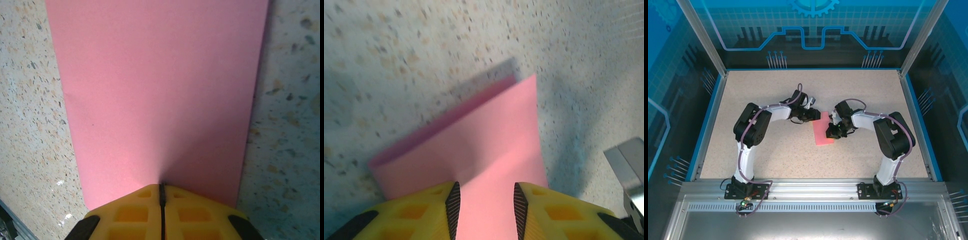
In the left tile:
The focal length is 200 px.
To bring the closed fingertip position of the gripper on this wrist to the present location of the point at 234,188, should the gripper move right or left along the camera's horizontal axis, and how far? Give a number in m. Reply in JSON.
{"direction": "right", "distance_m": 0.025}

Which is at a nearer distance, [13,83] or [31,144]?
[13,83]

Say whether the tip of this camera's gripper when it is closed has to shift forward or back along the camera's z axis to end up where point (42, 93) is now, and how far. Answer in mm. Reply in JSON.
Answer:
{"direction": "forward", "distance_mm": 31}

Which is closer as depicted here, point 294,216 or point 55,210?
point 294,216

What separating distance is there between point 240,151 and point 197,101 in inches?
0.86

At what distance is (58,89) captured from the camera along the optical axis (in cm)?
11.2

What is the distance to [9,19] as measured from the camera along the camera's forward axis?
0.378 feet

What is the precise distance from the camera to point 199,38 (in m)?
0.059

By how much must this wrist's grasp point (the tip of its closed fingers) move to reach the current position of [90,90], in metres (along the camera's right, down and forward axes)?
(-0.036, -0.050, 0.003)

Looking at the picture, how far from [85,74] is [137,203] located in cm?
6.4

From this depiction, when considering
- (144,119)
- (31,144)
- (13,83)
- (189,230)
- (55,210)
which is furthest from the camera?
(55,210)

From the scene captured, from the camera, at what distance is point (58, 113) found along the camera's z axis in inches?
4.79

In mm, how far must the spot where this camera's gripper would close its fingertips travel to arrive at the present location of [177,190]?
14

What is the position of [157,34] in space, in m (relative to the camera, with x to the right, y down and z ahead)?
(-0.001, -0.030, 0.066)

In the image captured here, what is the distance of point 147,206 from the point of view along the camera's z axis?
0.069 m

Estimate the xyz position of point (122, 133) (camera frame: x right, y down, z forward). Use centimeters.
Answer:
(-1.8, 0.5, 9.4)

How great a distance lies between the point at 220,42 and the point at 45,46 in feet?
0.310

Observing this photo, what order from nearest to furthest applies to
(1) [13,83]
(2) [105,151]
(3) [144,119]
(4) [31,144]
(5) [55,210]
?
(3) [144,119] < (2) [105,151] < (1) [13,83] < (4) [31,144] < (5) [55,210]

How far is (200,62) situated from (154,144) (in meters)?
0.040

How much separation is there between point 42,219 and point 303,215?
26.3cm

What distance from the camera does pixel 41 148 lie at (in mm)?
156

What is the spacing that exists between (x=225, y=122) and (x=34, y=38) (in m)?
0.111

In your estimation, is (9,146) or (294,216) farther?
(9,146)

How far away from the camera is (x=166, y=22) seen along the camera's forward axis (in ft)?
0.206

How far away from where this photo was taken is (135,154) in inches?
3.70

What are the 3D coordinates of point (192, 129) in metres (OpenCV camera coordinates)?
(0.012, 0.003, 0.071)

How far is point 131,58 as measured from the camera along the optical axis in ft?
0.248
